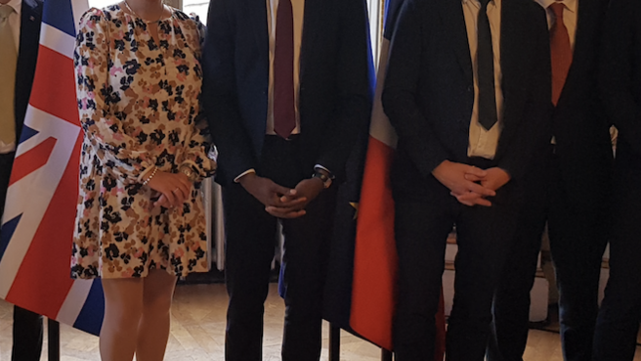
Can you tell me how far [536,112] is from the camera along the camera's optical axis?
3.13 metres

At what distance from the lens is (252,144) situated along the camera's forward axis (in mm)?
3012

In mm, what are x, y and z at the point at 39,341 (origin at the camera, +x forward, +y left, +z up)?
(3528, 939, -540)

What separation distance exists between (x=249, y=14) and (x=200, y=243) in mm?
665

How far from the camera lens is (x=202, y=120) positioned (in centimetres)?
306

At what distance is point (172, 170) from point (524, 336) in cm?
143

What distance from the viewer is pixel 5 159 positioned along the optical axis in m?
3.27

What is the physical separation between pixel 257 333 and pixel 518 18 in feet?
3.85

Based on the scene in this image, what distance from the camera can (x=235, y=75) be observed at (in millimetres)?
3009

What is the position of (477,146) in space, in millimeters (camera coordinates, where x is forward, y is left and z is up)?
(3117, -442, 99)

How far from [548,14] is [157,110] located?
1267 millimetres

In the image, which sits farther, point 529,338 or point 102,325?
point 529,338

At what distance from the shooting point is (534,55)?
3.11m

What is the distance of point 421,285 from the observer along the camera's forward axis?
318 centimetres

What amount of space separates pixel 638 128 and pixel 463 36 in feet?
1.86

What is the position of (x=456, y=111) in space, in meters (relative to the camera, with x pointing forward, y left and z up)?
(3.07, -0.38, 0.20)

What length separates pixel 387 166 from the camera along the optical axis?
10.9ft

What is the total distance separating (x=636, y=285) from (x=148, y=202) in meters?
1.44

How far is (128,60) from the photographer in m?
2.90
